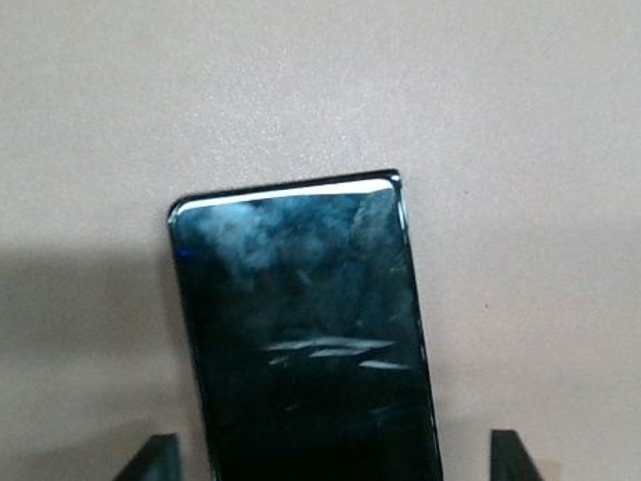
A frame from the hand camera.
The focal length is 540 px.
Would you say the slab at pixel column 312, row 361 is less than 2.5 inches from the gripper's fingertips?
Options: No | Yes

Yes

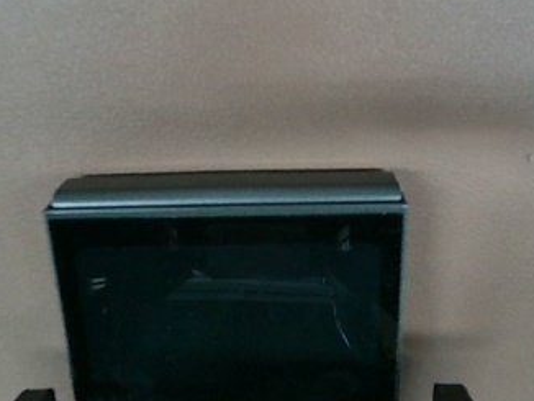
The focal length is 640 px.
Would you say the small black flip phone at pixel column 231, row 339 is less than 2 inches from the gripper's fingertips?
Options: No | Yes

Yes

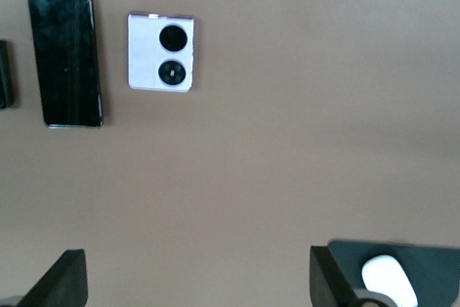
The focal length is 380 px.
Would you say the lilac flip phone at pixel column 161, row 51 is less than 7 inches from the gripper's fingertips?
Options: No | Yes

No

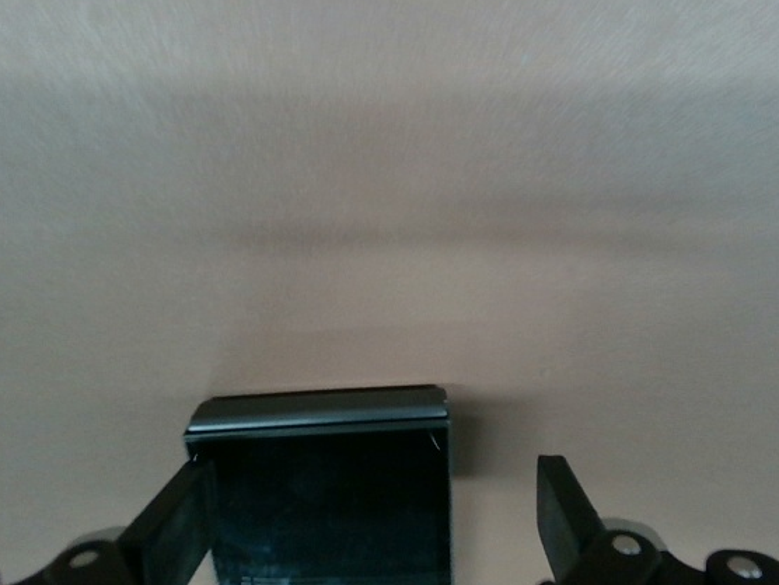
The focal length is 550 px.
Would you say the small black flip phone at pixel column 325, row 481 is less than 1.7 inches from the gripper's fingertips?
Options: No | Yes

Yes

